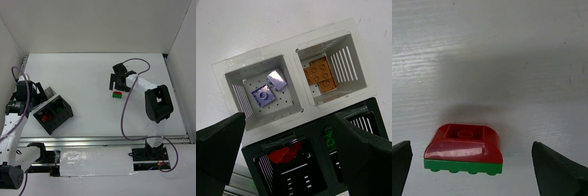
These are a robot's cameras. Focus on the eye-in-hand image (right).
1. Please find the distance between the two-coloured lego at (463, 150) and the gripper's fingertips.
0.6 inches
